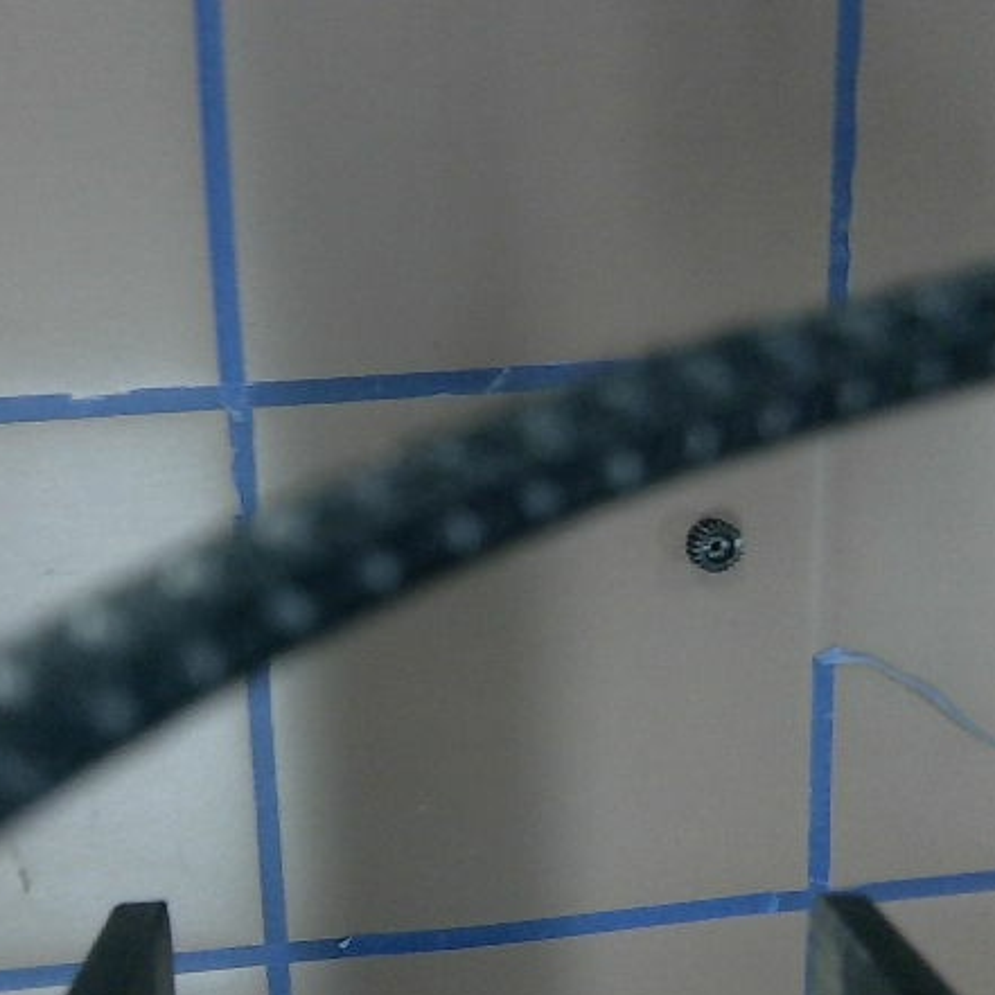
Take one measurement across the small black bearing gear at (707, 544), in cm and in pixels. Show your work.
Physical span ≈ 2.3 cm
Edge pixels: (687, 544), (743, 544)
Apparent span = 743 - 687 = 56 px
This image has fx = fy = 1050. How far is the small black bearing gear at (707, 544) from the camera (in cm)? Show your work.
Depth = focal length × physical span / apparent span = 1050 × 2.3 / 56 = 43.1 cm
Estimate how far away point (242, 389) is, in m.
0.409
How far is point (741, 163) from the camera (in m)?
0.409
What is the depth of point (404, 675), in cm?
43.6
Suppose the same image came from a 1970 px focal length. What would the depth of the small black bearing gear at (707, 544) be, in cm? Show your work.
Depth = focal length × physical span / apparent span = 1970 × 2.3 / 56 = 80.9 cm
